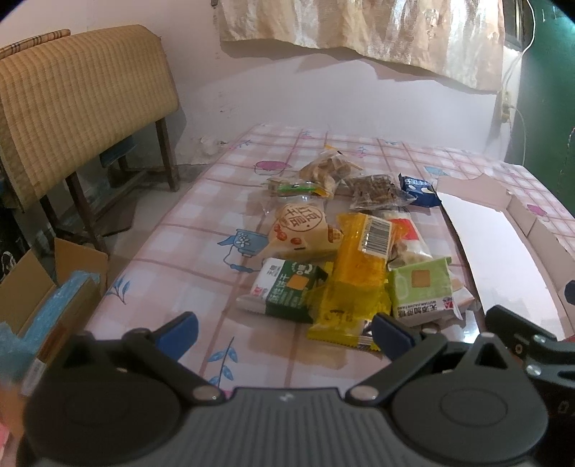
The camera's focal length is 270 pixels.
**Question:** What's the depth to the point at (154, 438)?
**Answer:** 1.6 inches or so.

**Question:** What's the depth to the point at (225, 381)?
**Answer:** 6.9 inches or so.

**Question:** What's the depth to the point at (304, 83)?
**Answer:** 37.3 inches or so.

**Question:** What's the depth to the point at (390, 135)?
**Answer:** 41.2 inches or so.

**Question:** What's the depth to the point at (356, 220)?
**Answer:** 8.7 inches or so.

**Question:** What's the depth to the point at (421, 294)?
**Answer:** 7.6 inches or so.

